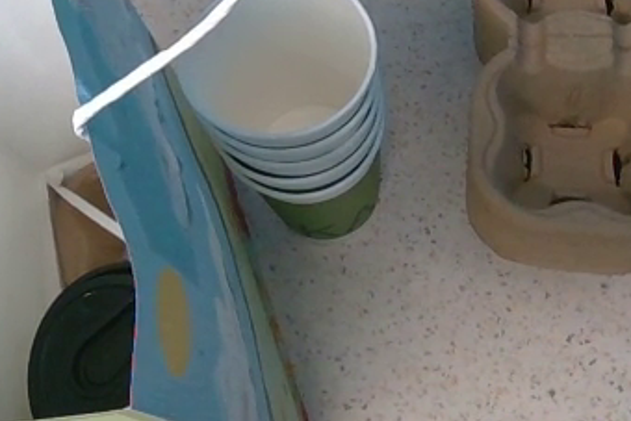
Operator: In which direction, leftward or rightward from the camera, would a sideways sweep of the black lid at pixel (80, 342) bring it into contact with the brown pulp cup carrier at pixel (585, 99)?
Robot: rightward
Operator: If a gripper meant to grasp the leftmost of the brown pulp cup carrier at pixel (585, 99) or the black lid at pixel (80, 342) in the image slipped onto the other one, which did it end up grasping?
Robot: the brown pulp cup carrier
Operator: Treating the picture as a map oriented with north at the top, which is further south: the brown pulp cup carrier at pixel (585, 99) or the black lid at pixel (80, 342)?
Robot: the black lid
